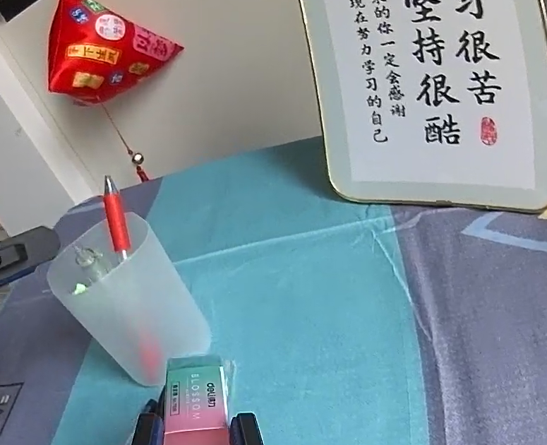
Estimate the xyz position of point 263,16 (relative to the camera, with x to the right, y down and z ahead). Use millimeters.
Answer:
(-3, -308, 598)

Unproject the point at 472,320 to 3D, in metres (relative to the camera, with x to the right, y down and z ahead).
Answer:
(0.122, 0.052, 0.238)

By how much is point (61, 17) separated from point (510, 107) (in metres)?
0.577

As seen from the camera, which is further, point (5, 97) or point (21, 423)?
point (5, 97)

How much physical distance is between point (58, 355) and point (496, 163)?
0.388 metres

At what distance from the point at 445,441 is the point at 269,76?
582 mm

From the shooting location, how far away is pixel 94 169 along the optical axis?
0.803 metres

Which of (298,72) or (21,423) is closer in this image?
(21,423)

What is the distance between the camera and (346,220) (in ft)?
1.143

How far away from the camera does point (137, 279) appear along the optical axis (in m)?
0.233

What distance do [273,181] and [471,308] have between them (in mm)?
244

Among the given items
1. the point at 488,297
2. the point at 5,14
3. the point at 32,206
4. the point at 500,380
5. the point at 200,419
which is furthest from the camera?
the point at 32,206

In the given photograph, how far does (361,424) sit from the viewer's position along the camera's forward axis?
0.684ft

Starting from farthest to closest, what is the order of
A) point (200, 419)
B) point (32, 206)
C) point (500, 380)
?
point (32, 206) → point (500, 380) → point (200, 419)

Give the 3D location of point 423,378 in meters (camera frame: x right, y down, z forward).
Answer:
(0.085, 0.081, 0.219)

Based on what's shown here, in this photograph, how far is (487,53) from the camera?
0.277 metres

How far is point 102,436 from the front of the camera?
0.807ft

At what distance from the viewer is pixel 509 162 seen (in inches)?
11.41

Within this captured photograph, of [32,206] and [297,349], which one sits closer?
[297,349]

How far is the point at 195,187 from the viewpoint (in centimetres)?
48.3

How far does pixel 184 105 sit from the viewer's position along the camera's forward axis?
2.297ft

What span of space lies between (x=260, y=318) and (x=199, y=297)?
0.062 meters

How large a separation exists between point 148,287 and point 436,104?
24.5 cm
